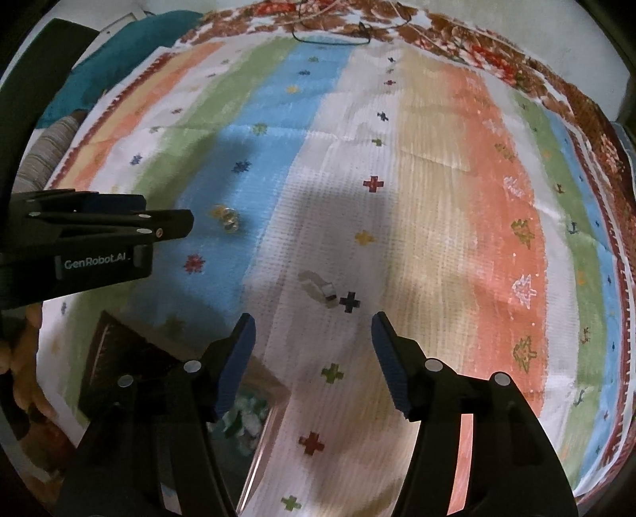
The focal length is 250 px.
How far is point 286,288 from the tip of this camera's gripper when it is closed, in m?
0.07

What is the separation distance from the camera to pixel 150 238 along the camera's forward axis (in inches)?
3.15

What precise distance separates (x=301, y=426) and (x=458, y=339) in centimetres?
14.2

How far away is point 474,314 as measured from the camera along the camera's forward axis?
17.8 cm

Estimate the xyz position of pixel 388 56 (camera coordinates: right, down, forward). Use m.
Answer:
(0.142, -0.402, 0.343)

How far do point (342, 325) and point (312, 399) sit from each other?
0.202ft

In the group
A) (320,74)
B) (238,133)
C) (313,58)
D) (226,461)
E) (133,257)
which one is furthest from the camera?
(313,58)

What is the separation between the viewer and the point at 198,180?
0.24 metres

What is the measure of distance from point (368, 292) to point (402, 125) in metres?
0.21

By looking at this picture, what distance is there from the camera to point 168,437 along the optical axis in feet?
0.14

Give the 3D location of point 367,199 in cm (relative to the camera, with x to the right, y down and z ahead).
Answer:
(4.7, -5.6, 21.9)

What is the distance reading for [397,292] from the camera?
0.611ft

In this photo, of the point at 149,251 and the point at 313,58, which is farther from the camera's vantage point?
the point at 313,58

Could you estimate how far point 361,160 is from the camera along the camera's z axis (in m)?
0.23

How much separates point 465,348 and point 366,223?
140 millimetres

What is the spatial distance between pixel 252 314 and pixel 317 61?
428mm

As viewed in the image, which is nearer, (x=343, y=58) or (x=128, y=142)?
(x=128, y=142)

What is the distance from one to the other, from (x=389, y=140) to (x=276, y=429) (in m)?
0.30

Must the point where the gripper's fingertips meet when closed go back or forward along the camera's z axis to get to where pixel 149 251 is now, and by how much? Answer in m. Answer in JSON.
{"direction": "back", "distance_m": 0.048}

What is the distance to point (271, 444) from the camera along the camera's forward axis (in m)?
0.14

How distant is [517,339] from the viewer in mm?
167

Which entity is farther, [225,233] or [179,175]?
[179,175]

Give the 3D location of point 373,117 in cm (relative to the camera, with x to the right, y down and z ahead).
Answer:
(7.0, -17.6, 26.1)

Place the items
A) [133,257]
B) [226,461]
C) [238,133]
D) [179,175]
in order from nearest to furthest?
[133,257] → [226,461] → [179,175] → [238,133]

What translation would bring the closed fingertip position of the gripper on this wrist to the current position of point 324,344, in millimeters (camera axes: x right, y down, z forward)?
(5, 27, 46)

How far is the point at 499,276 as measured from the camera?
0.19 meters

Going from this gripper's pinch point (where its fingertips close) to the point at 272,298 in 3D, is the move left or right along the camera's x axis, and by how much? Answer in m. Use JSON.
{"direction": "left", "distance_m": 0.037}
